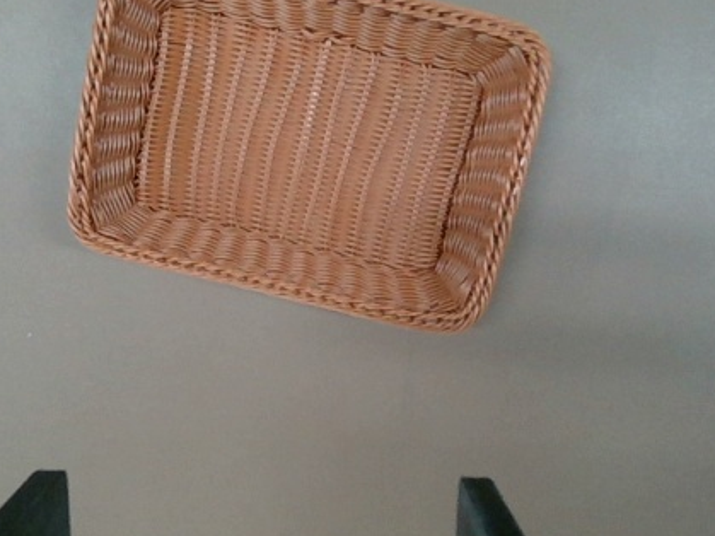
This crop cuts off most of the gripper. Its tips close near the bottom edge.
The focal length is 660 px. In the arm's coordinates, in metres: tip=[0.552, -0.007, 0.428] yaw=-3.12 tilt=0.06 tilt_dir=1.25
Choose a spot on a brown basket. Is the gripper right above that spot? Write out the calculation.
Brown basket: at (302, 135)
Going straight down, the gripper lands at: (303, 267)
Offset right in the image ≈ 0.001 m
Offset up in the image ≈ 0.111 m
Image right, in the arm's axes = (cos(yaw), sin(yaw)) = (cos(-3.12), sin(-3.12)) = (-1.000, -0.022)
Image up, in the arm's axes = (-sin(yaw), cos(yaw)) = (0.022, -1.000)
Move = offset right × image right + offset up × image up = 0.001 × (-1.000, -0.022) + 0.111 × (0.022, -1.000) = (0.001, -0.111) m
Target = tip + move = (0.552, -0.007) + (0.001, -0.111) = (0.553, -0.118) m
Distance to move = √(0.001² + (-0.111)²) = 0.111 m
Lined up (within 0.02 m)? 0.111 ≥ 0.02, so no
